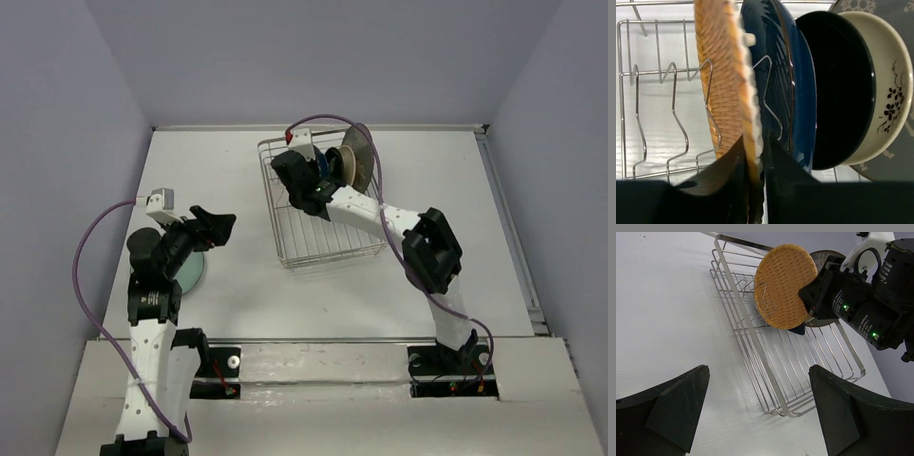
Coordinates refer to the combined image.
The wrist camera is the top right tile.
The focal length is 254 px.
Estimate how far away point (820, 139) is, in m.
0.222
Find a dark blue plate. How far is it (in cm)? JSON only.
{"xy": [785, 76], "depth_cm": 16.7}
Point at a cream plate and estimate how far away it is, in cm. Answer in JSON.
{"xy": [884, 89], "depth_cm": 21.3}
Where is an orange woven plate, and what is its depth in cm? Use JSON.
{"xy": [721, 63], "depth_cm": 18.6}
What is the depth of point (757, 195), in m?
0.105
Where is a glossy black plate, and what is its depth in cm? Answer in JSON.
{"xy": [837, 89], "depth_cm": 21.1}
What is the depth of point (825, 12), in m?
0.218
